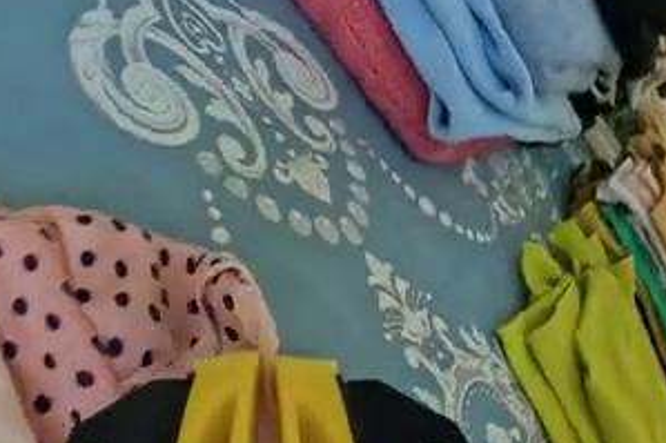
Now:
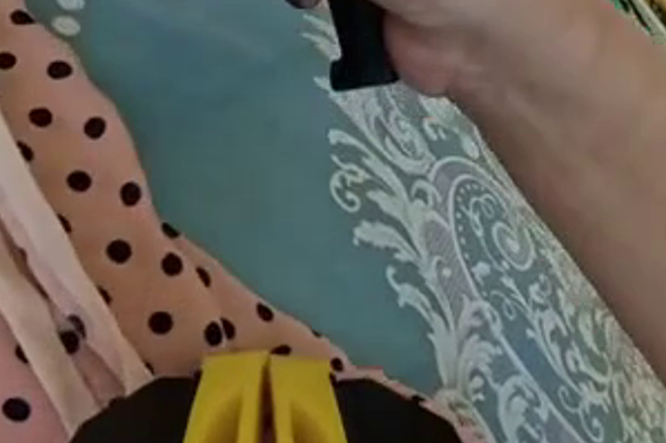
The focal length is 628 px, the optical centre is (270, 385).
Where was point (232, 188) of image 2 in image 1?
out of view
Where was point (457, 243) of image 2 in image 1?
out of view
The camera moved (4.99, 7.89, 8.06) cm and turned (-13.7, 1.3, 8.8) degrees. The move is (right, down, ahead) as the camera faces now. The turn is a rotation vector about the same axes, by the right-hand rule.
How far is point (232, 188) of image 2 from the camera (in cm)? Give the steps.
Same point in image 1: out of view, so can't triangulate
Estimated depth ≈ 20.9 cm
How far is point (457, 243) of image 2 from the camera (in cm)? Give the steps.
Same point in image 1: out of view, so can't triangulate
Estimated depth ≈ 29.0 cm
